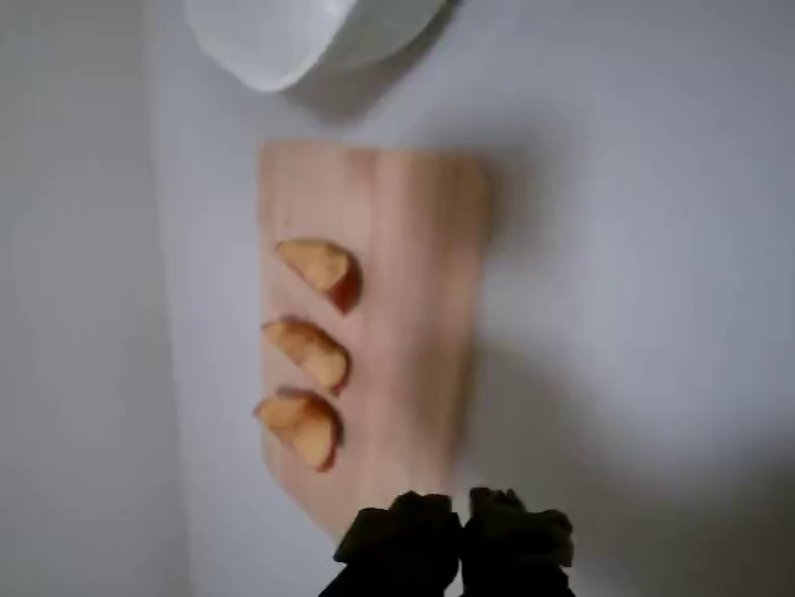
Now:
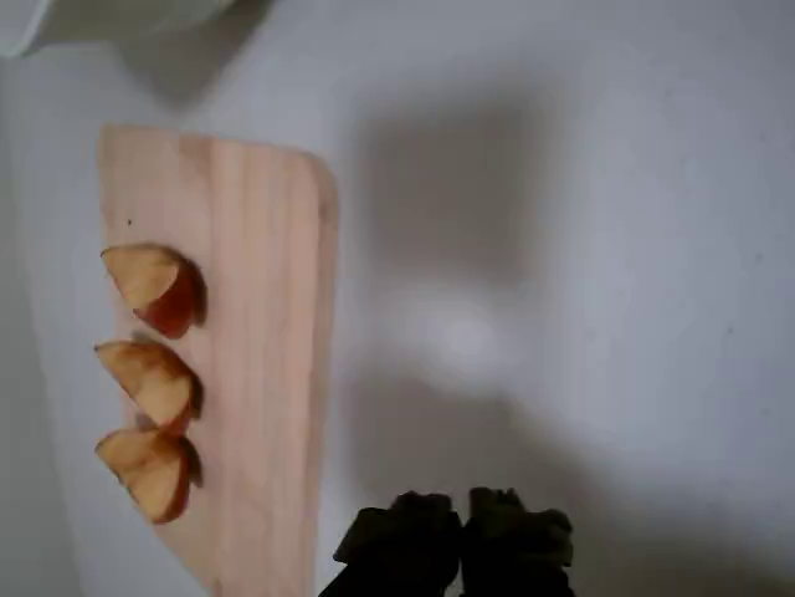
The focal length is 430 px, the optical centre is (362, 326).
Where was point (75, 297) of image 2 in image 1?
[214, 290]
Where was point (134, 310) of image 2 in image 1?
[324, 290]
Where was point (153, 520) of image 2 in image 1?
[315, 468]
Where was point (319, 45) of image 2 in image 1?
[490, 69]
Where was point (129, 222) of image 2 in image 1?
[287, 222]
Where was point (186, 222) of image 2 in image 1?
[347, 220]
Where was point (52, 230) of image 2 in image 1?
[196, 233]
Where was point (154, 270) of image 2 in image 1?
[327, 259]
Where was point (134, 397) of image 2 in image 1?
[301, 364]
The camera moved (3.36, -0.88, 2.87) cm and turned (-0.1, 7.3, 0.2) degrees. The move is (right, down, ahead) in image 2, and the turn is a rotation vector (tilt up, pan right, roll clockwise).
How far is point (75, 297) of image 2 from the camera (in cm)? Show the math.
Match in image 1: (214, 290)
Lens distortion: small
With the camera's turn undone = (214, 290) rotated by (0.1, -7.3, -0.2) degrees = (149, 288)
Disparity in x = 149 − 75 = 74 px
Pixels from centre = 149 − 362 = -213 px
Depth = (focal length × move right − pixels from centre × move ahead) ÷ disparity = (430 × 3.36 − (-213) × 2.87) ÷ 74 = (1444.8 − (-611.31)) ÷ 74 = 2056.11 ÷ 74 = 27.8 cm
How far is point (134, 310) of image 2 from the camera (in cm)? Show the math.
Match in image 1: (324, 290)
Lens distortion: small
With the camera's turn undone = (324, 290) rotated by (0.1, -7.3, -0.2) degrees = (268, 289)
Disparity in x = 268 − 134 = 134 px
Pixels from centre = 268 − 362 = -94 px
Depth = (focal length × move right − pixels from centre × move ahead) ÷ disparity = (430 × 3.36 − (-94) × 2.87) ÷ 134 = (1444.8 − (-269.78)) ÷ 134 = 1714.58 ÷ 134 = 12.8 cm
